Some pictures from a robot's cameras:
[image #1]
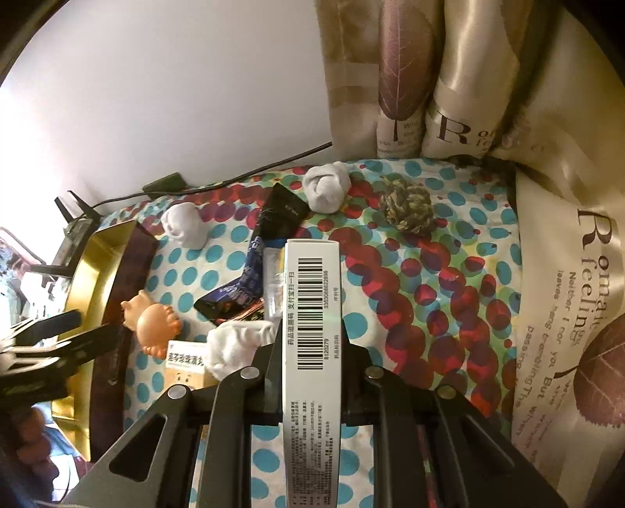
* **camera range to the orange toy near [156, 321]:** 19.6 cm
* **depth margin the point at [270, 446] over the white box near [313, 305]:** 8.0 cm
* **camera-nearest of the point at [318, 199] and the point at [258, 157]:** the point at [318, 199]
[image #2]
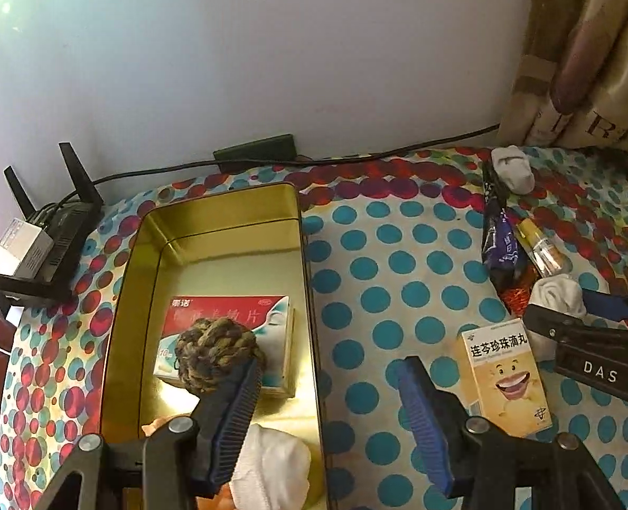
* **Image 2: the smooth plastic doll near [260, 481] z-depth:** 14.6 cm
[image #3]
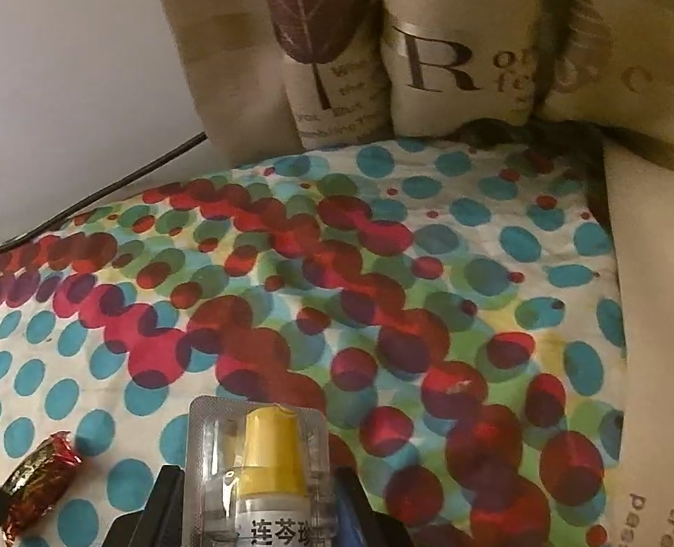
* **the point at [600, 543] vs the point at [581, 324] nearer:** the point at [600, 543]
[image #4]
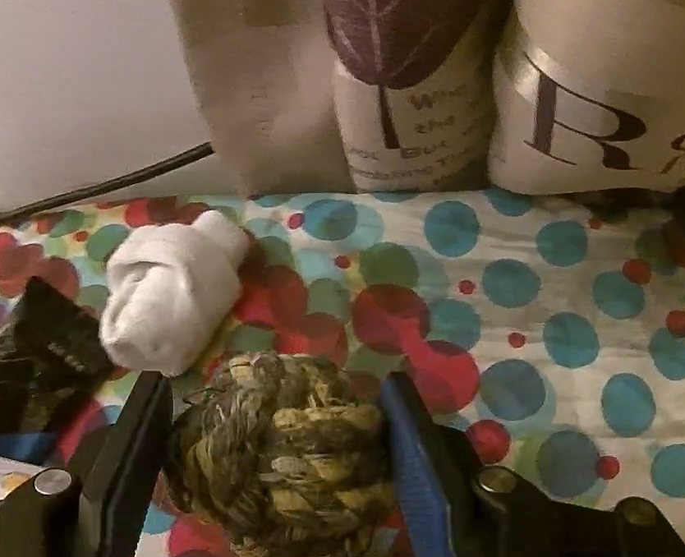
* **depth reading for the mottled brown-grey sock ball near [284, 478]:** 9.8 cm
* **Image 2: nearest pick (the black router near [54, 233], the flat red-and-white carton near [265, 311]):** the flat red-and-white carton
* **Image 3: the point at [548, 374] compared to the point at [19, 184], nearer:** the point at [548, 374]
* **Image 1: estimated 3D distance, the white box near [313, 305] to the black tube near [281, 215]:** 18.3 cm
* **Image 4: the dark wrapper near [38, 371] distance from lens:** 16.8 cm
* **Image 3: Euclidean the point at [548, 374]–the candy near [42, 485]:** 22.4 cm
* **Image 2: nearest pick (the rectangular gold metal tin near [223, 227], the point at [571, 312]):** the point at [571, 312]
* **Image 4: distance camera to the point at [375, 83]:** 15.1 cm
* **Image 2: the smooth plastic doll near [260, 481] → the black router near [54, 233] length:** 37.7 cm
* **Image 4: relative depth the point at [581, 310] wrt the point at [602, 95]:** 7.7 cm
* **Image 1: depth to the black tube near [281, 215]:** 24.6 cm
